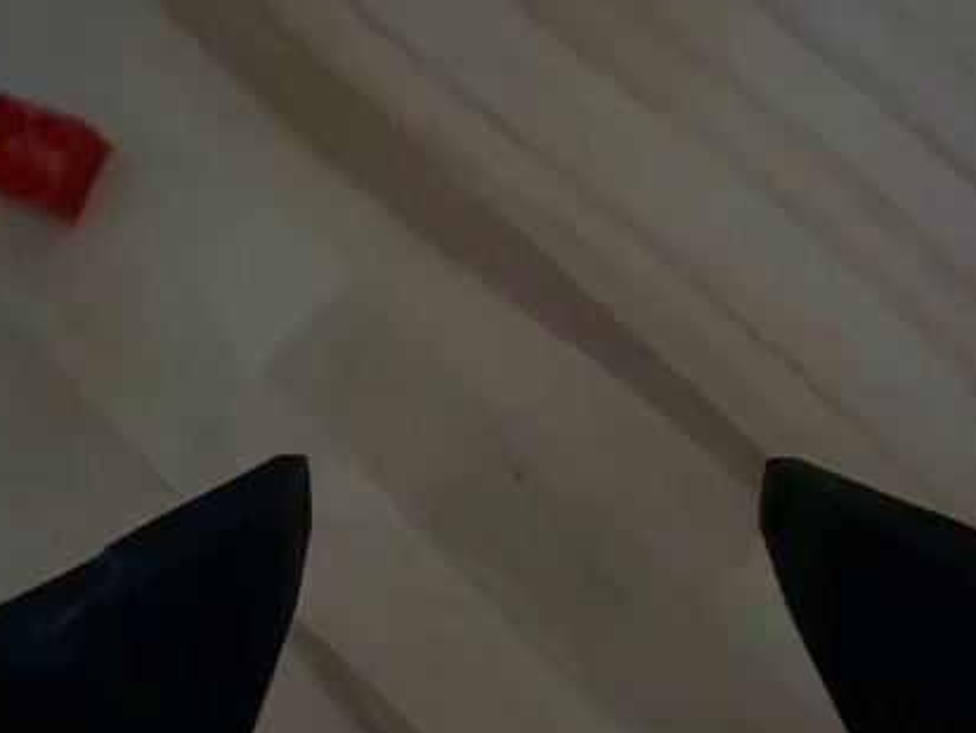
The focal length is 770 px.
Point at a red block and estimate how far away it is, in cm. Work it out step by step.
Position in the image: (36, 157)
Opposite edges: (17, 201), (55, 112)
Size in the image = √((55 − 17)² + (201 − 112)²) = 97 px
True size ≈ 3.2 cm
Distance = focal length × true size ÷ size in the image = 770 × 3.2 ÷ 97 = 25.4 cm
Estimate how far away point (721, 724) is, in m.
0.23
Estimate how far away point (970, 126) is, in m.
0.26
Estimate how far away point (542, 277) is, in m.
0.25
